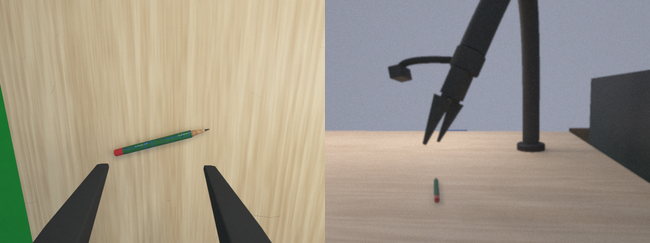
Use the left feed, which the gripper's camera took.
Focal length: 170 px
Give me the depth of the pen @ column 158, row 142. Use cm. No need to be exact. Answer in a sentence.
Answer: The pen @ column 158, row 142 is at a depth of 21 cm.
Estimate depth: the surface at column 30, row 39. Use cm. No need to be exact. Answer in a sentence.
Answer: In this image, the depth of the surface at column 30, row 39 is roughly 21 cm.
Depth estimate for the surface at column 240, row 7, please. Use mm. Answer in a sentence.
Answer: The range from the camera to the surface at column 240, row 7 is 178 mm.
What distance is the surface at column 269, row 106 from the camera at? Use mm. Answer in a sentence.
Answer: The depth of the surface at column 269, row 106 is 195 mm.
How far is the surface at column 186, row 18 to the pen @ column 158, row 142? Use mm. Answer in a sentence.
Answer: The pen @ column 158, row 142 lies at a distance from the surface at column 186, row 18 of about 146 mm.
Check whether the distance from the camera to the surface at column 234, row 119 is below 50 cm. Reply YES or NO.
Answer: YES
